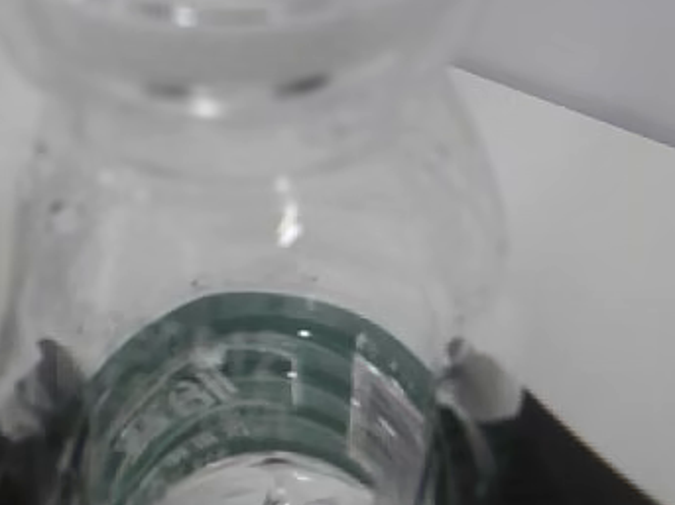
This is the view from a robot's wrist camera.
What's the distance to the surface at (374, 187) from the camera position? Its depth is about 0.421 meters.
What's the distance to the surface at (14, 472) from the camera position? Its depth is about 0.089 meters.
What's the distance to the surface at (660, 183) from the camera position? Its depth is about 0.428 meters.
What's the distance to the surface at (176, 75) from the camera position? Its depth is about 0.428 meters.
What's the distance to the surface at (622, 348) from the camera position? Its depth is about 0.378 meters.
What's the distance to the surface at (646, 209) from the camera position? Its depth is about 0.420 meters.
